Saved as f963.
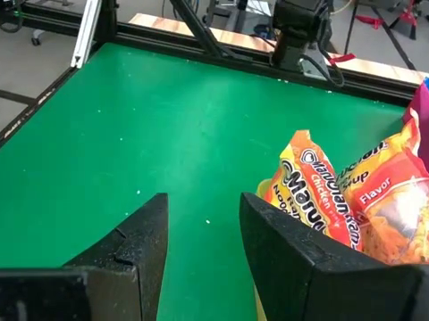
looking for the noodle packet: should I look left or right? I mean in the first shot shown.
Right.
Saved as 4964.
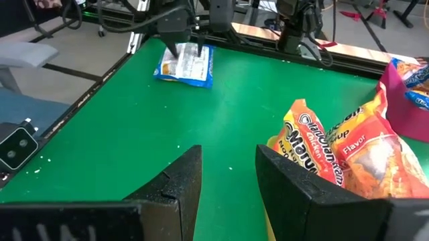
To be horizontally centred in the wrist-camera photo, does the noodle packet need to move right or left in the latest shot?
Left.
